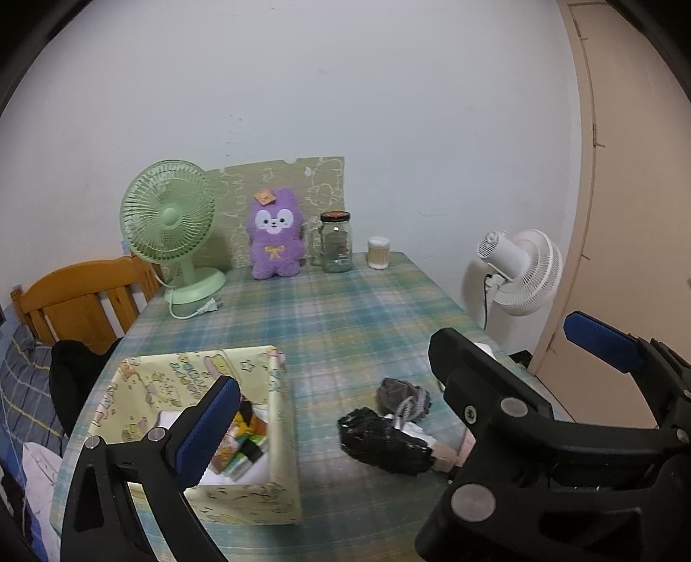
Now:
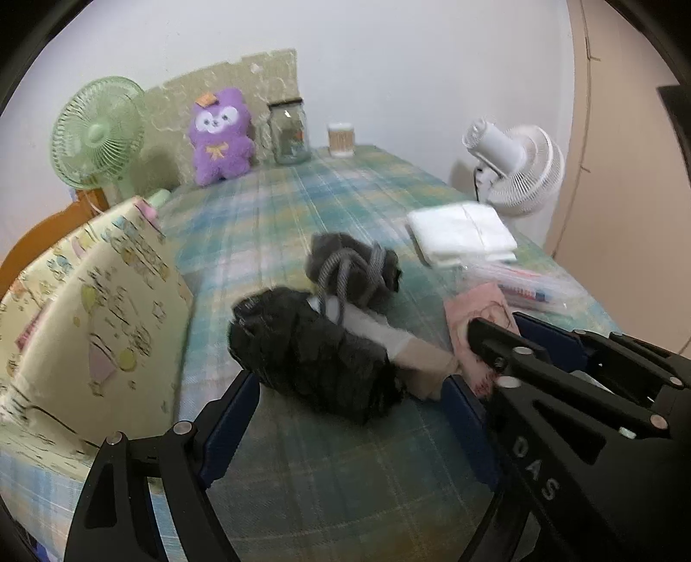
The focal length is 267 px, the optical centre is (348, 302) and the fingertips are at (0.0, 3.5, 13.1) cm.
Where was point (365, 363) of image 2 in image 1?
[417, 453]
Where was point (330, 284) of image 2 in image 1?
[400, 414]
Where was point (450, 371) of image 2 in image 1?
[457, 464]
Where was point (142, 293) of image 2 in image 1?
[288, 415]
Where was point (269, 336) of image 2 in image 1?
[370, 439]
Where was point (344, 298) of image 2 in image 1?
[405, 419]
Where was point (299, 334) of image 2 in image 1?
[388, 439]
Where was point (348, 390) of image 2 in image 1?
[405, 466]
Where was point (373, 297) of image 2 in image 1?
[415, 417]
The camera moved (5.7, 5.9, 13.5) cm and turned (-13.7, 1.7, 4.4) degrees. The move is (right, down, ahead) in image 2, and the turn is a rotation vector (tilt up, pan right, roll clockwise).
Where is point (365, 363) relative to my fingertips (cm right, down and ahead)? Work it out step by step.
Match in image 1: (417, 453)
Lens distortion: too large to triangulate
Depth ≈ 11.3 cm
Right of the camera = (x - centre x) · depth / focal length = (365 - 348) · 11.3 / 267 = 0.7 cm
Down from the camera = (y - centre y) · depth / focal length = (363 - 302) · 11.3 / 267 = 2.6 cm
From the fingertips = (right, down, depth) - fingertips = (0.7, 2.6, 11.3) - (0.0, 3.5, 13.1) = (0.7, -0.9, -1.8) cm
Would closing now pinch that exact spot? maybe
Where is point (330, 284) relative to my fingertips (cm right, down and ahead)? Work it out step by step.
Match in image 1: (400, 414)
Lens distortion: too large to triangulate
Depth ≈ 14.5 cm
Right of the camera = (x - centre x) · depth / focal length = (330 - 348) · 14.5 / 267 = -1.0 cm
Down from the camera = (y - centre y) · depth / focal length = (284 - 302) · 14.5 / 267 = -1.0 cm
From the fingertips = (right, down, depth) - fingertips = (-1.0, -1.0, 14.5) - (0.0, 3.5, 13.1) = (-1.0, -4.5, 1.4) cm
Would closing now pinch that exact spot? no
